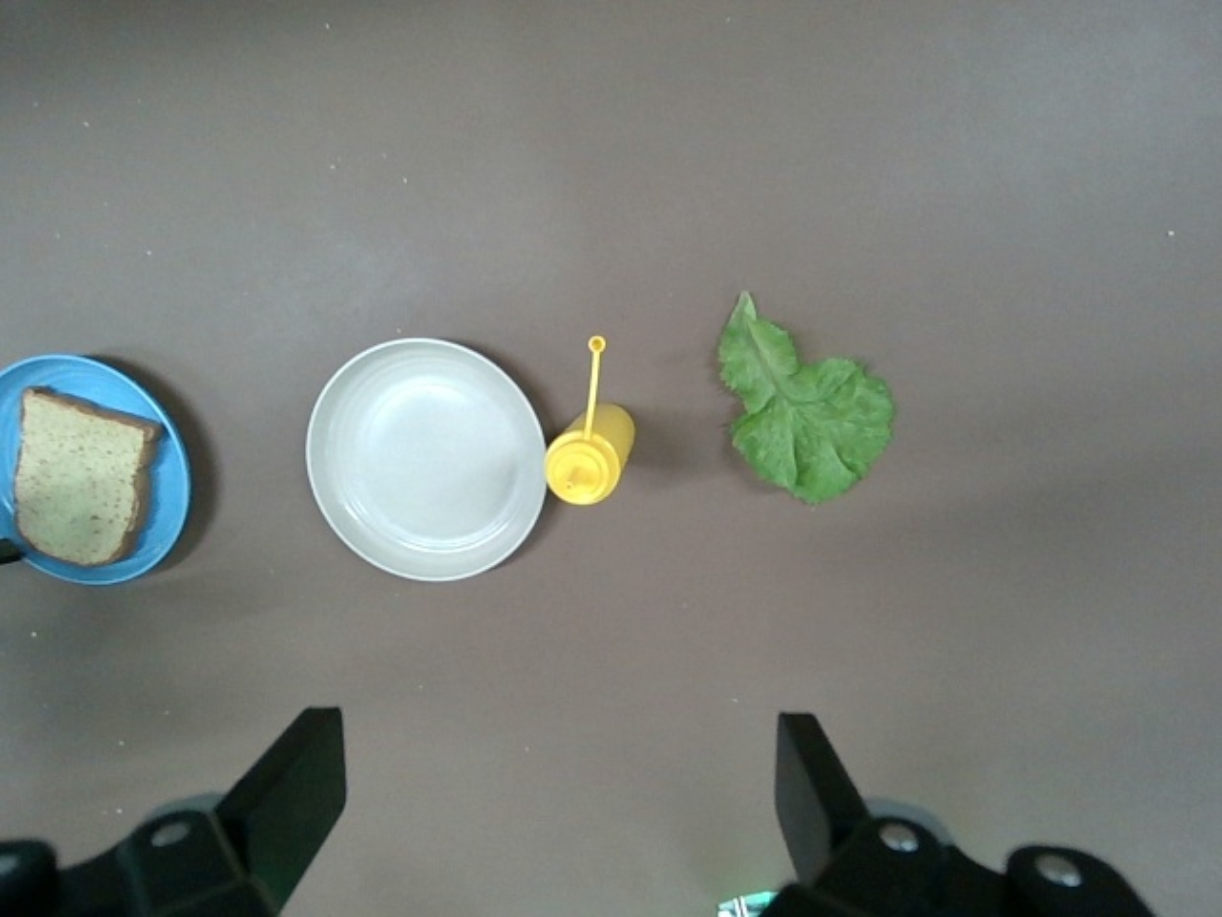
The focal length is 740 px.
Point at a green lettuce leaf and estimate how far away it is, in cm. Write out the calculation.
Location: (812, 428)
Edge pixels: (720, 363), (873, 461)
Size in the image = sqrt((873 - 720)^2 + (461 - 363)^2) = 182 px
Actual size ≈ 14.3 cm
Distance from the camera = focal length * actual size / size in the image = 740 * 14.3 / 182 = 58.1 cm
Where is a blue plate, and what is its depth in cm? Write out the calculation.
Location: (83, 377)
Edge pixels: (95, 362), (95, 583)
Size in the image = 583 - 362 = 221 px
Actual size ≈ 19.6 cm
Distance from the camera = focal length * actual size / size in the image = 740 * 19.6 / 221 = 65.6 cm
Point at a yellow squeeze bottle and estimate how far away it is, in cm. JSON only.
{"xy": [587, 457], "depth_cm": 44.6}
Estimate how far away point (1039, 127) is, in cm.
52.3
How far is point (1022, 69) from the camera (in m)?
0.516
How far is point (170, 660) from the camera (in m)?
0.679
